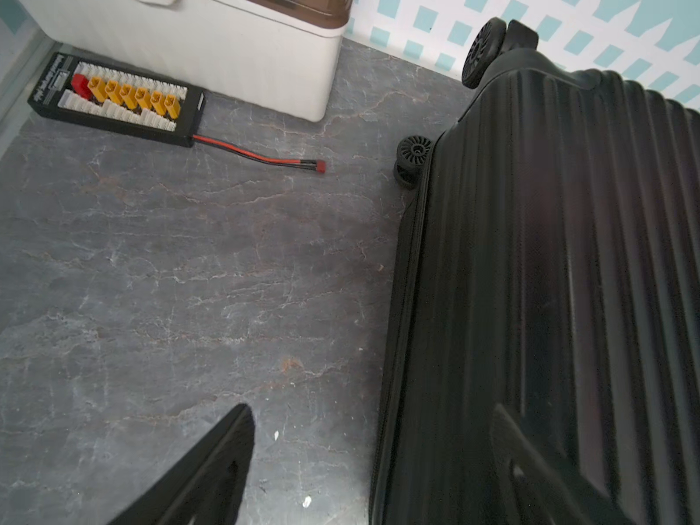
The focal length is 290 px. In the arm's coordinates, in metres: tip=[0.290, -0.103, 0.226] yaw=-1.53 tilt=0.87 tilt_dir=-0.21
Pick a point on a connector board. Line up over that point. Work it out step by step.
Connector board: at (84, 92)
Spot straight below the gripper: (306, 390)
Gap right in the image ~ -0.244 m
Gap up in the image ~ 0.263 m
Image right, in the arm's axes = (cos(yaw), sin(yaw)) = (cos(-1.53), sin(-1.53)) = (0.041, -0.999)
Image up, in the arm's axes = (-sin(yaw), cos(yaw)) = (0.999, 0.041)
Move = gap right * image right + gap up * image up = -0.244 * (0.041, -0.999) + 0.263 * (0.999, 0.041) = (0.253, 0.255) m
Target = tip + move = (0.290, -0.103) + (0.253, 0.255) = (0.543, 0.152) m
Length of the move = sqrt(0.253**2 + 0.255**2) = 0.359 m
Lined up to begin with (within 0.02 m)? 0.359 >= 0.02, so no
